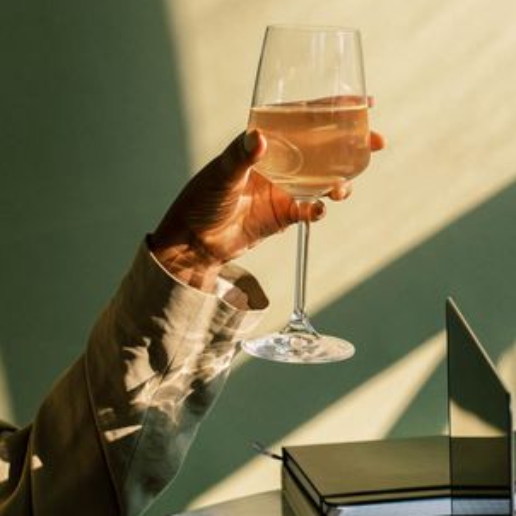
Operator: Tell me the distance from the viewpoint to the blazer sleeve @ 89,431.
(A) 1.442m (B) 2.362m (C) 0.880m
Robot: A
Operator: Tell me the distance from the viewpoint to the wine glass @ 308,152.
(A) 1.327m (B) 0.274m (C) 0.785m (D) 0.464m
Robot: A
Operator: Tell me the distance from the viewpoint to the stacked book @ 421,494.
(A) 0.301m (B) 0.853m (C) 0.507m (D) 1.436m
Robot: D
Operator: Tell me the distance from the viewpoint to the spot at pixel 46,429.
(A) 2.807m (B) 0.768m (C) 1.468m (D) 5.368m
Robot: C
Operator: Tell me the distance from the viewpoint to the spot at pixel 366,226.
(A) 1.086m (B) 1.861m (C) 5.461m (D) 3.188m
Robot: B
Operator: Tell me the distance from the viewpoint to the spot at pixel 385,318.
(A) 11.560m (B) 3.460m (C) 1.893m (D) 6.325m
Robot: C
